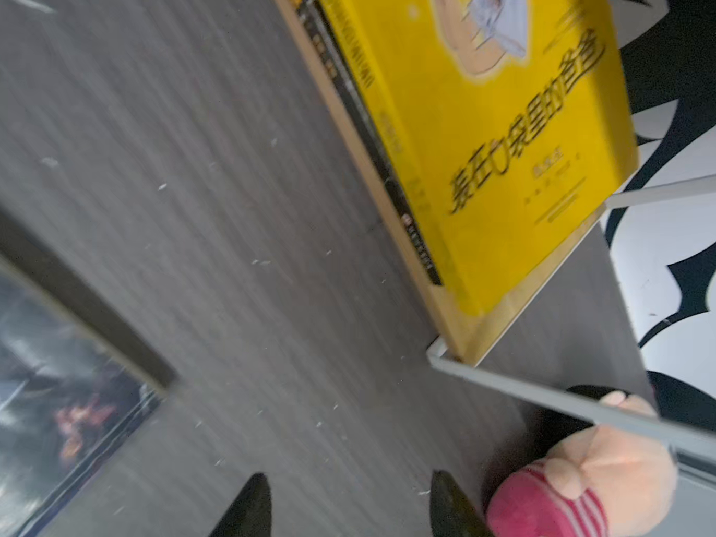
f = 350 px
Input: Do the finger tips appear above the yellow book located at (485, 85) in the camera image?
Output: No
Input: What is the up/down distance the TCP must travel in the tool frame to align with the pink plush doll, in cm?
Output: 17.0 cm down
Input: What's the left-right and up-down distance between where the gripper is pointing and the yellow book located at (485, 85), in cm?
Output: 6.4 cm to the right, 9.3 cm up
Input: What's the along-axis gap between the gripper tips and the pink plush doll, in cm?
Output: Around 11.5 cm
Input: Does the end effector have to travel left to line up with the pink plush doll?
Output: No
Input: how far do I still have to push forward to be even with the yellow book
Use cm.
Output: Around 12.4 cm
